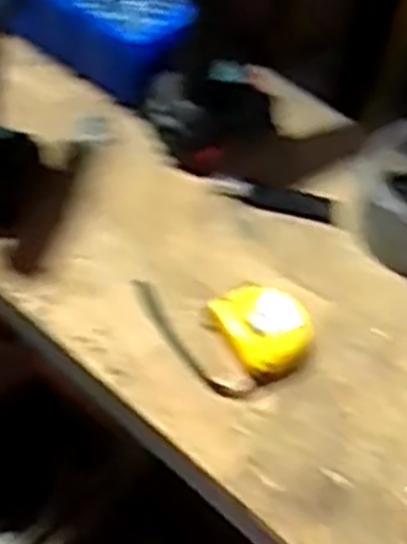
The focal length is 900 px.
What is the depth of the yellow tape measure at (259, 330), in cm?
71.6
